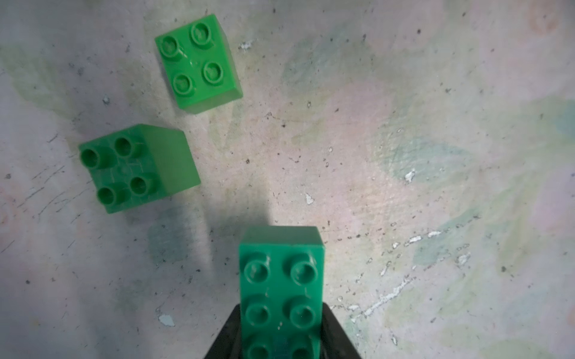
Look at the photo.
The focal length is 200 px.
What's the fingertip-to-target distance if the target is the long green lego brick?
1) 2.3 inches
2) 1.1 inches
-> 2
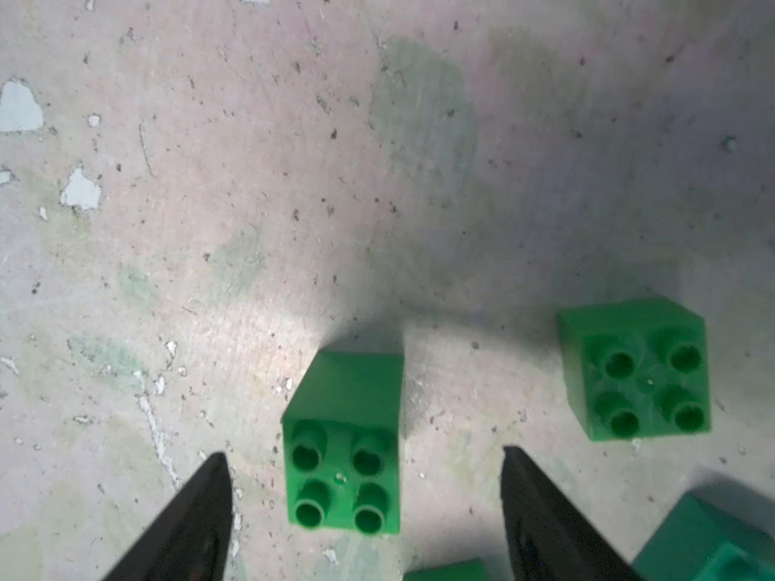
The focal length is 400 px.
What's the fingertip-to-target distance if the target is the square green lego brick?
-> 0.6 inches
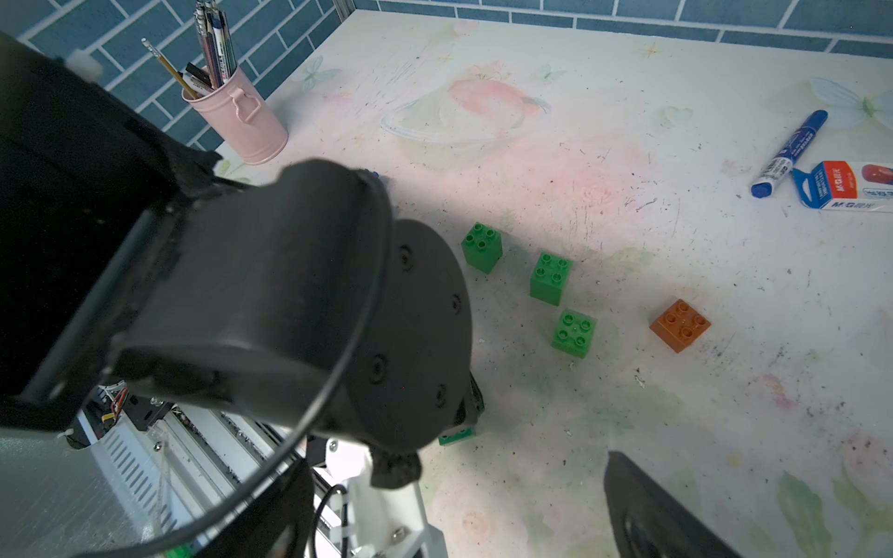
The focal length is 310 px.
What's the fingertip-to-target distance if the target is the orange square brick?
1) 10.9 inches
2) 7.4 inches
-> 1
